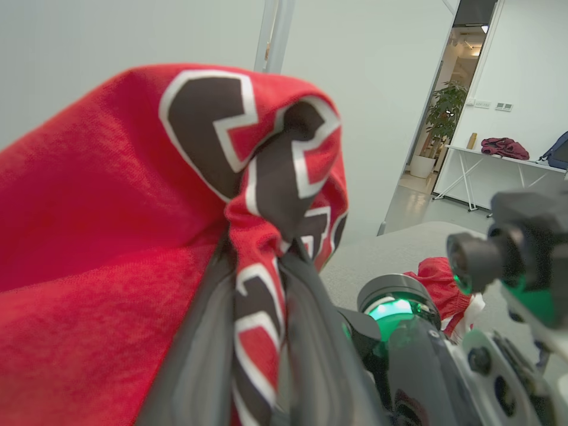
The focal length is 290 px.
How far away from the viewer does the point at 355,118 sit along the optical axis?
3.400ft

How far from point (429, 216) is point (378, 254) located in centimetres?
272.1

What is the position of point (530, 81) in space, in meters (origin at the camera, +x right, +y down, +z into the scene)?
(2.774, -1.478, 3.380)

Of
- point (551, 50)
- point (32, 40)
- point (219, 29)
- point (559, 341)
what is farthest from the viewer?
point (551, 50)

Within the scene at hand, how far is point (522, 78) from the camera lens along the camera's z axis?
3431 millimetres

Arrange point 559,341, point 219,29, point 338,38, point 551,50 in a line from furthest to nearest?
point 551,50 > point 338,38 > point 219,29 > point 559,341

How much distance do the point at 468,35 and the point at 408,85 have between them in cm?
390.3

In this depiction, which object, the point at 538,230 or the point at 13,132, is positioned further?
the point at 13,132

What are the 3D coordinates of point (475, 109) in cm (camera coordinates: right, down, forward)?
(244.0, -132.7, 384.6)

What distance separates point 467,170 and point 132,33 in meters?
4.293

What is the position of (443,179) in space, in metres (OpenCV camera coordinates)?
(2.145, -0.458, 4.113)

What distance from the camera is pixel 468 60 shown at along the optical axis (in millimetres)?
4032

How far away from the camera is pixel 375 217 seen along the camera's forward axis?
1470mm

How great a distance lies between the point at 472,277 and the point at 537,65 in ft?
14.938

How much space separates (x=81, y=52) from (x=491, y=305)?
0.886 metres

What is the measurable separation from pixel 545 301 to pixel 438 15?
1.473 metres

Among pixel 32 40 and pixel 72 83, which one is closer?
pixel 32 40

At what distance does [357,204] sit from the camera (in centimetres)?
128.8

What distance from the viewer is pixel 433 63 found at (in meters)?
1.296

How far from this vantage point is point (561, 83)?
3169 mm

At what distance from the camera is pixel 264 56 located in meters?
0.683

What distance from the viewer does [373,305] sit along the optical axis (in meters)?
0.169

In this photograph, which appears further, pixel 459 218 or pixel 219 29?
pixel 459 218
